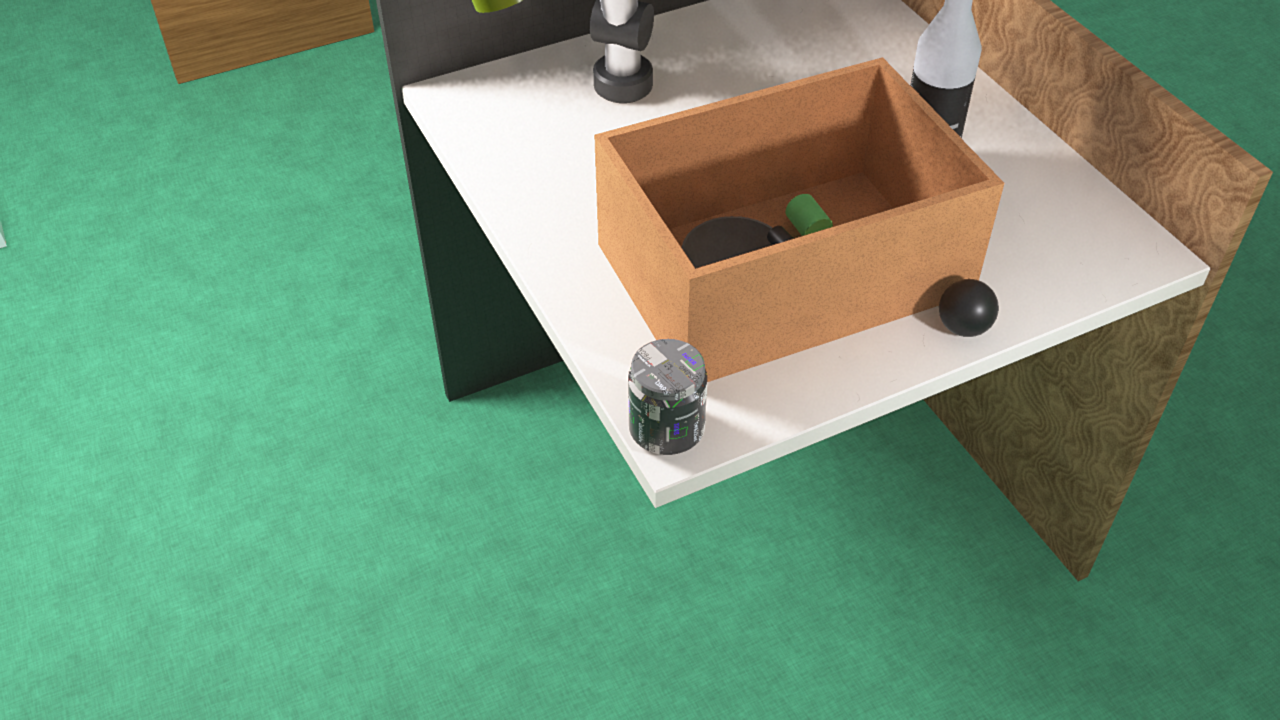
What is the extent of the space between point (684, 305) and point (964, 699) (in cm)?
91.3

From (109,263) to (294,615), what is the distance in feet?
3.140

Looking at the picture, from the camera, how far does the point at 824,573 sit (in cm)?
207.4

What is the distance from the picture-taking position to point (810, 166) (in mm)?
1640

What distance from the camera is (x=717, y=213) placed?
64.20 inches

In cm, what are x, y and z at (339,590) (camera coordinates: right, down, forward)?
(-47.9, 36.7, 205.6)

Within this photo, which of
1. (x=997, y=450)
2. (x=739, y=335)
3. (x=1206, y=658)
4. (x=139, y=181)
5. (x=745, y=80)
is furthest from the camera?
(x=139, y=181)

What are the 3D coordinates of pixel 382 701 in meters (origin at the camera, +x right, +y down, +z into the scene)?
(-0.384, 0.510, 1.926)

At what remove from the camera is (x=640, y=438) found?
4.481 ft

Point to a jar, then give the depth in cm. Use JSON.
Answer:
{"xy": [667, 396], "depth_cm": 130.3}

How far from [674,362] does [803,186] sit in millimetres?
440

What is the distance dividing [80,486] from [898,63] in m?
1.511

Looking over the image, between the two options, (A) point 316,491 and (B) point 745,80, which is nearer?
(B) point 745,80

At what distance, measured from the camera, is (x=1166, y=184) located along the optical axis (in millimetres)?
1588

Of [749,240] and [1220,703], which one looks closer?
[749,240]

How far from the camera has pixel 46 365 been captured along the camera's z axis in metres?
2.387

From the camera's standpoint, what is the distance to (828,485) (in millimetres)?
2193

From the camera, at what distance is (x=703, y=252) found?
61.59 inches
